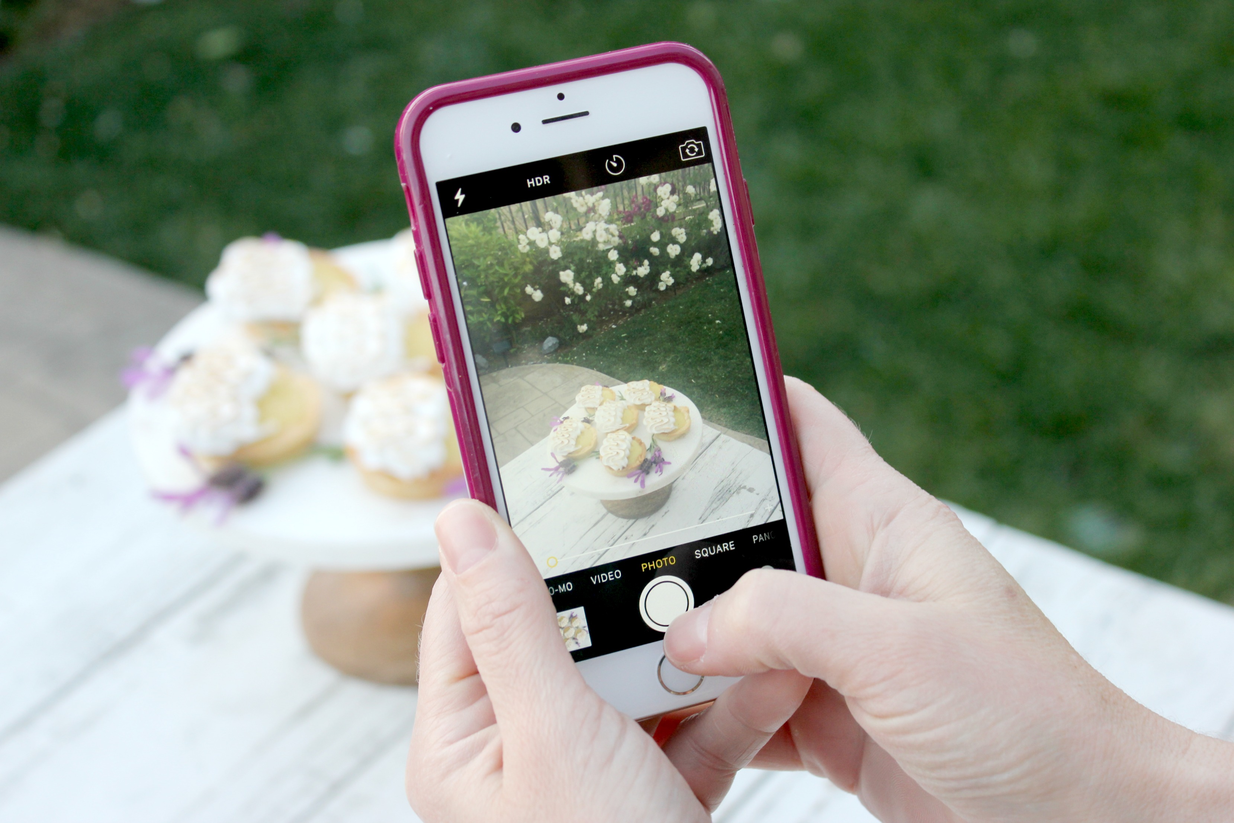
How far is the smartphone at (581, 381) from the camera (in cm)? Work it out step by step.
Opposite edges: (551, 63), (679, 708)
Physical span across the view ≈ 14.2 cm
Span in the image = √((679 − 551)² + (708 − 63)²) = 658 px
Focal length ≈ 1950 px
Distance = focal length × physical span ÷ span in the image = 1950 × 14.2 ÷ 658 = 42.1 cm
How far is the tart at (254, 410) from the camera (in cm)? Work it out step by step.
Opposite edges: (167, 401), (322, 401)
Physical span across the view ≈ 4.1 cm
Span in the image = 322 − 167 = 155 px
Distance = focal length × physical span ÷ span in the image = 1950 × 4.1 ÷ 155 = 51.6 cm
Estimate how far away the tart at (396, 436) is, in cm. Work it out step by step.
Opposite edges: (403, 372), (403, 498)
Physical span across the view ≈ 3.2 cm
Span in the image = 498 − 372 = 126 px
Distance = focal length × physical span ÷ span in the image = 1950 × 3.2 ÷ 126 = 49.5 cm
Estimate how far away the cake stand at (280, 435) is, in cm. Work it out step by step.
Opposite edges: (402, 231), (402, 684)
Physical span across the view ≈ 11.9 cm
Span in the image = 684 − 231 = 453 px
Distance = focal length × physical span ÷ span in the image = 1950 × 11.9 ÷ 453 = 51.2 cm
